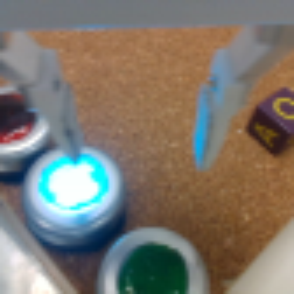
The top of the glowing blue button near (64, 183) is 45 millimeters above the table.
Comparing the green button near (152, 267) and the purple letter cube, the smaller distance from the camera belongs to the green button.
